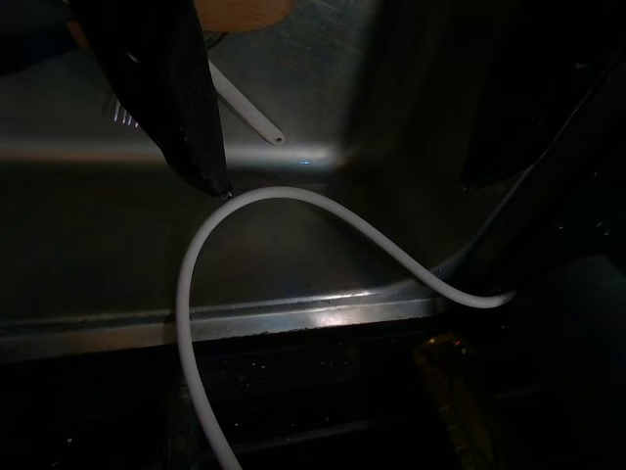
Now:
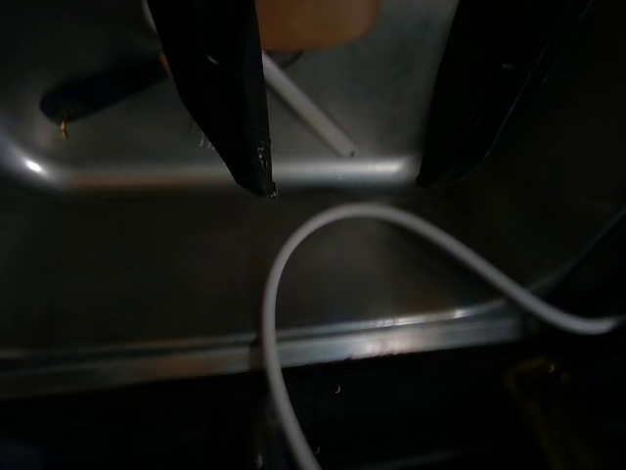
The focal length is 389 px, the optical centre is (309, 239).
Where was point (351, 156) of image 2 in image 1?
[277, 141]
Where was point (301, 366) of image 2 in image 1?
[218, 340]
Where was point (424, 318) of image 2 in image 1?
[338, 296]
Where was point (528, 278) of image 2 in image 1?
[434, 259]
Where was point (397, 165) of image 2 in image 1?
[323, 152]
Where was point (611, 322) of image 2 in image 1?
[502, 298]
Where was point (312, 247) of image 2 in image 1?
[233, 227]
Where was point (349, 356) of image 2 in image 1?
[264, 331]
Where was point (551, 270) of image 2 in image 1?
[453, 252]
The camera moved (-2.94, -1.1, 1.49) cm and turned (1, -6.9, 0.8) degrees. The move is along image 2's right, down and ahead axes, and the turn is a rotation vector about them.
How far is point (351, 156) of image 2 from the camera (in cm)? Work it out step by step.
Same point in image 1: (277, 141)
Lens distortion: small
With the camera's turn undone = (277, 141) rotated by (-1, 6.9, -0.8) degrees = (323, 149)
Parallax in x = 323 - 351 = -28 px
Pixels from centre = 323 - 309 = 14 px
Depth = (focal length * move right - pixels from centre * move ahead) / parallax = (389 * (-2.94) - 14 * 1.49) / (-28) = (-1143.66 - 20.86) / (-28) = -1164.52 / (-28) = 41.6 cm
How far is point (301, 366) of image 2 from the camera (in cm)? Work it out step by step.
Same point in image 1: (218, 340)
Lens distortion: small
With the camera's turn undone = (218, 340) rotated by (-1, 6.9, -0.8) degrees = (267, 346)
Parallax in x = 267 - 301 = -34 px
Pixels from centre = 267 - 309 = -42 px
Depth = (focal length * move right - pixels from centre * move ahead) / parallax = (389 * (-2.94) - (-42) * 1.49) / (-34) = (-1143.66 - (-62.58)) / (-34) = -1081.08 / (-34) = 31.8 cm
